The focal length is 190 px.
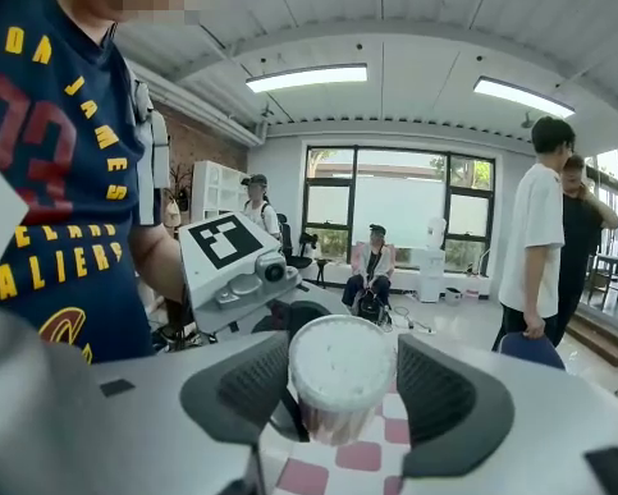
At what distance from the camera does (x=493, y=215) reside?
242.3 cm

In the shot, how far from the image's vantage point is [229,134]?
2853 mm

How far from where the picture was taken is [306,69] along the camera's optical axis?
1377 millimetres

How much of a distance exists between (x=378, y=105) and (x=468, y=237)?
8.866 ft

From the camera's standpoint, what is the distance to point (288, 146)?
3421mm

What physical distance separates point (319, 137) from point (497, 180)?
10.926 ft

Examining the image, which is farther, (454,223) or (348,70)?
(454,223)

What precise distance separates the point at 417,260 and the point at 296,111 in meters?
3.33

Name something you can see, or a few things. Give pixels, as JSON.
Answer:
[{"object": "lid", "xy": [340, 370]}]

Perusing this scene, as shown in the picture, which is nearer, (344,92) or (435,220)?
(344,92)

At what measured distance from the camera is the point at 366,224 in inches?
132.57

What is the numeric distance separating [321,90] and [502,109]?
245.6cm

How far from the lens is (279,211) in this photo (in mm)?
3655

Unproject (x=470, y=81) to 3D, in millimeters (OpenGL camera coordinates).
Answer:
(1666, 1837, -1219)

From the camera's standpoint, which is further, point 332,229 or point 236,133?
point 332,229

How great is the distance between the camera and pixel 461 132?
220.6 cm

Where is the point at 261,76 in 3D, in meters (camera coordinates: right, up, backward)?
(-0.531, 1.658, -1.520)

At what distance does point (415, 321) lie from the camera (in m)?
2.14
